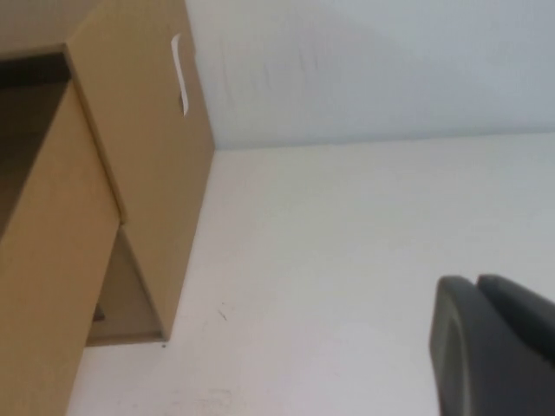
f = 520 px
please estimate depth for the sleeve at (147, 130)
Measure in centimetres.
I'd estimate 48 cm.
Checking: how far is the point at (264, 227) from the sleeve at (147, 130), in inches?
8 in
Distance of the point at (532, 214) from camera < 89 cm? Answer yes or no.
yes
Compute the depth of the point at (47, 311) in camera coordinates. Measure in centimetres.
It's roughly 30 cm from the lens.
